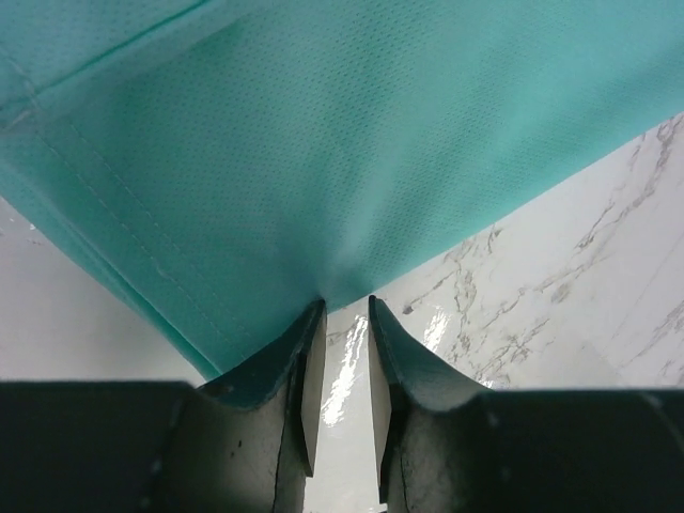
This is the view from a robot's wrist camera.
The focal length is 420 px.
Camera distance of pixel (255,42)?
105 mm
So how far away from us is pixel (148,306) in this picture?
126 mm
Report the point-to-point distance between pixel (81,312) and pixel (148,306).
17 mm
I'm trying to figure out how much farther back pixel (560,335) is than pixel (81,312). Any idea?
120 mm
